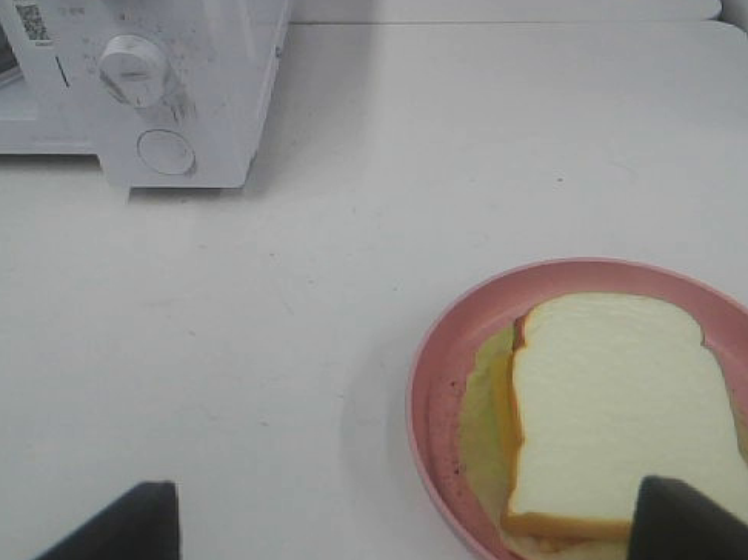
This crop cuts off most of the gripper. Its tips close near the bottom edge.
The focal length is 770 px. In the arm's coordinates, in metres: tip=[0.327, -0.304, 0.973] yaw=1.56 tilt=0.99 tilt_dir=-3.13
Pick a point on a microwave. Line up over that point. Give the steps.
Microwave: pixel (153, 83)
Spot straight below the gripper: below the picture
Offset right in the picture ≈ -0.144 m
Offset up in the picture ≈ 0.332 m
Picture right, in the arm's axes = (cos(yaw), sin(yaw)) = (cos(1.56), sin(1.56)) = (0.011, 1.000)
Picture up, in the arm's axes = (-sin(yaw), cos(yaw)) = (-1.000, 0.011)
Move = offset right × picture right + offset up × picture up = -0.144 × (0.011, 1.000) + 0.332 × (-1.000, 0.011) = (-0.334, -0.140) m
Goal = tip + move = (0.327, -0.304) + (-0.334, -0.140) = (-0.007, -0.444) m
Length of the move = √((-0.334)² + (-0.140)²) = 0.362 m
Lined up already (within 0.02 m)? 0.362 ≥ 0.02, so no
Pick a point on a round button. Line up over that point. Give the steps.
Round button: pixel (166, 153)
Spot straight below the gripper: below the picture
Offset right in the picture ≈ -0.154 m
Offset up in the picture ≈ 0.343 m
Picture right, in the arm's axes = (cos(yaw), sin(yaw)) = (cos(1.56), sin(1.56)) = (0.011, 1.000)
Picture up, in the arm's axes = (-sin(yaw), cos(yaw)) = (-1.000, 0.011)
Move = offset right × picture right + offset up × picture up = -0.154 × (0.011, 1.000) + 0.343 × (-1.000, 0.011) = (-0.345, -0.150) m
Goal = tip + move = (0.327, -0.304) + (-0.345, -0.150) = (-0.018, -0.454) m
Length of the move = √((-0.345)² + (-0.150)²) = 0.376 m
Lined up already (within 0.02 m)? 0.376 ≥ 0.02, so no
